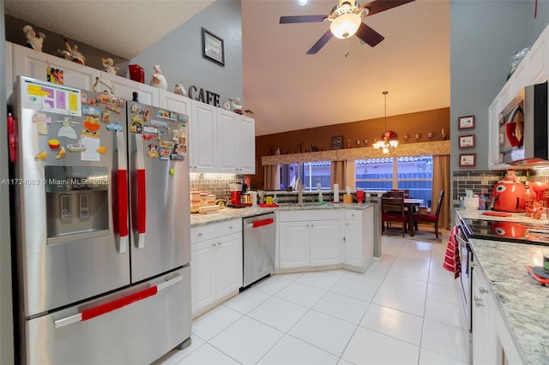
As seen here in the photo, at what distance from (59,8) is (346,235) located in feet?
11.7

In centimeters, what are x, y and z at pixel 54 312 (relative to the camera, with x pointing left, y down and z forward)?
(113, 67, 118)

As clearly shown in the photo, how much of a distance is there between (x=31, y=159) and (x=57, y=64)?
1.06 meters

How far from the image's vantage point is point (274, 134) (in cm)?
902

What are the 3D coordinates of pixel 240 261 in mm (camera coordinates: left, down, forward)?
(380, 891, 2588)

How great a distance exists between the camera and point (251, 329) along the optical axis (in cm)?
199

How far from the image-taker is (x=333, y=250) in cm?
323

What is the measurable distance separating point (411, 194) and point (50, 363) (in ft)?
25.3

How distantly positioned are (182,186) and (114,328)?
0.96 meters

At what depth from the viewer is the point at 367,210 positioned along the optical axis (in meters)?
3.31

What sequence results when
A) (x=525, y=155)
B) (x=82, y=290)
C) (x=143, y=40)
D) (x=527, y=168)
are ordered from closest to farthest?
(x=82, y=290) < (x=525, y=155) < (x=143, y=40) < (x=527, y=168)

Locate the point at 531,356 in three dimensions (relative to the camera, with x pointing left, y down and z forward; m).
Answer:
(-0.60, 0.41, 0.54)

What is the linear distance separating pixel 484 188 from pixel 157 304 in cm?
411

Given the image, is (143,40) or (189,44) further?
(189,44)

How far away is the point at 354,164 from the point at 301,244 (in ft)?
16.4

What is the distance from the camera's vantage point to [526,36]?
2914 millimetres

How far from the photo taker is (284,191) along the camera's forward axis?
378 centimetres

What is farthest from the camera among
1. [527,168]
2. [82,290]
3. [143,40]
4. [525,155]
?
[527,168]

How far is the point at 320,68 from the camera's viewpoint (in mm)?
4445

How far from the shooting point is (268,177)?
29.8ft

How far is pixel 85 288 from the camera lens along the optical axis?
1.27 metres

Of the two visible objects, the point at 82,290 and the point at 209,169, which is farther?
the point at 209,169

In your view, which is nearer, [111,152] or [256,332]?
[111,152]
